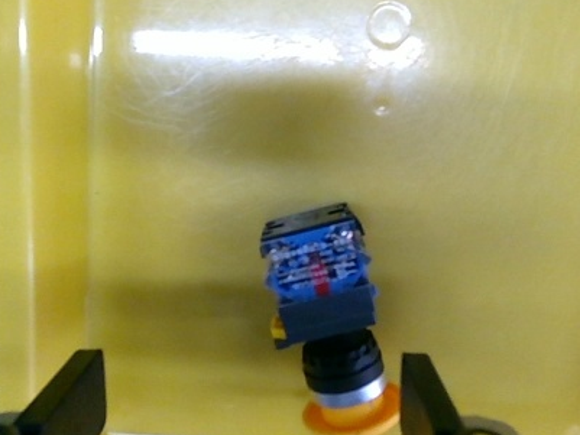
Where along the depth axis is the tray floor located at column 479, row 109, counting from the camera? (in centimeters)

~20.6 centimeters.

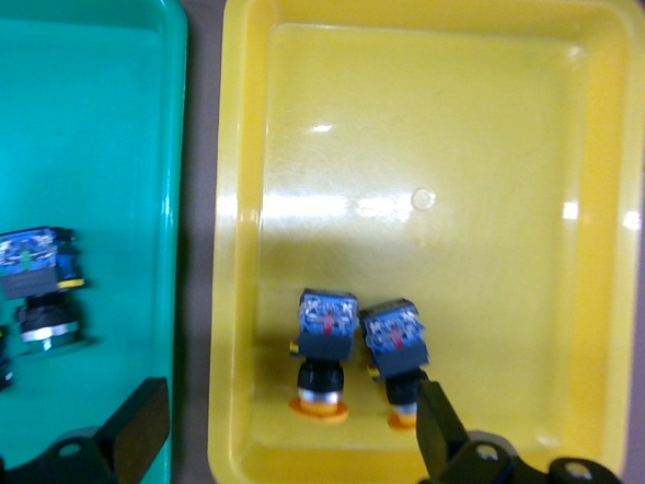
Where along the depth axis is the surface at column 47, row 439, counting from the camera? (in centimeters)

~28.0 centimeters.

